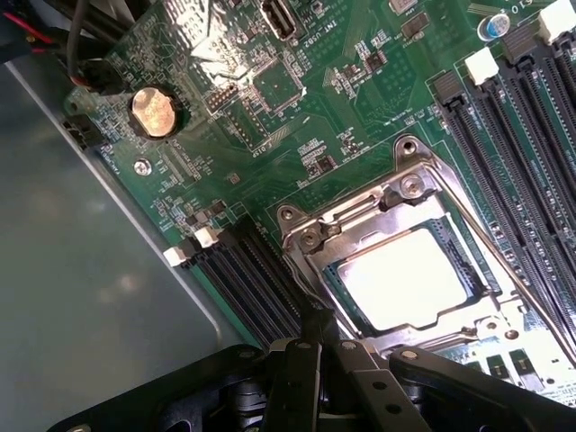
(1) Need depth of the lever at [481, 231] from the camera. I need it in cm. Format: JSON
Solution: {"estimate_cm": 11.6}
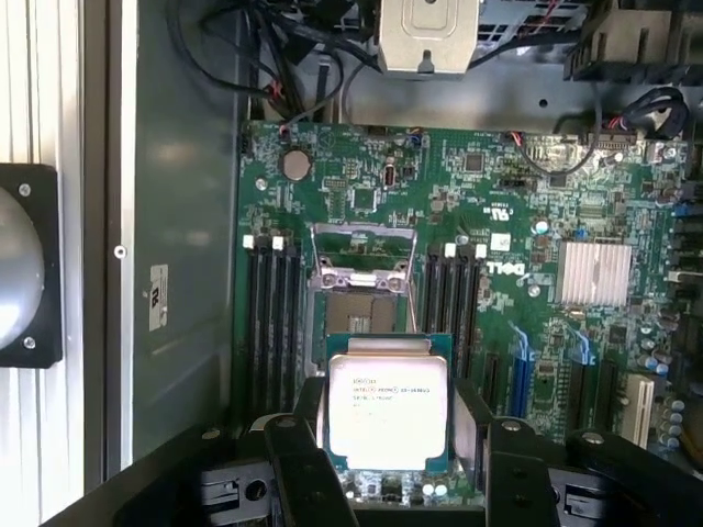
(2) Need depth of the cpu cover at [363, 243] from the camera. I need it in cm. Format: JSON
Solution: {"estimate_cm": 30.3}
